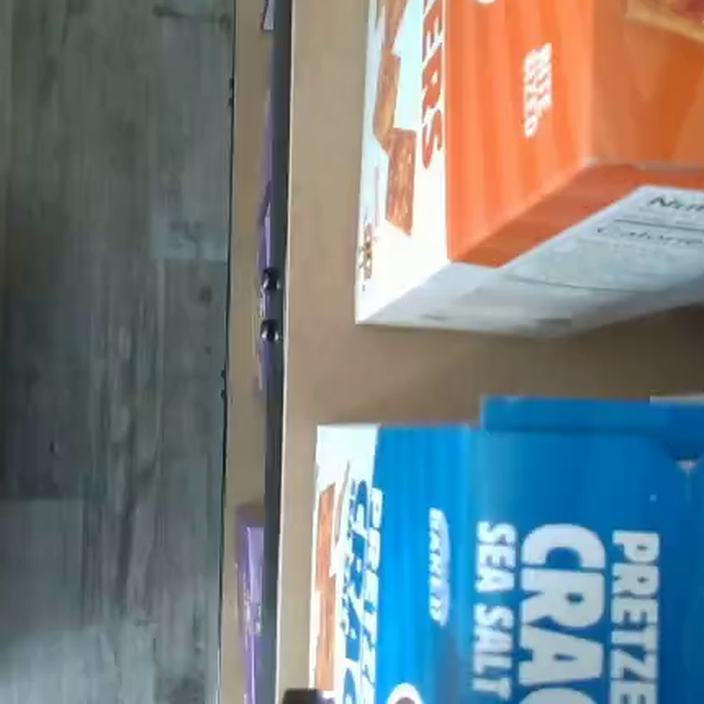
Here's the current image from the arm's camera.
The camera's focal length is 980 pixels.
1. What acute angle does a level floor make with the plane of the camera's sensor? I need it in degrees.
8 degrees
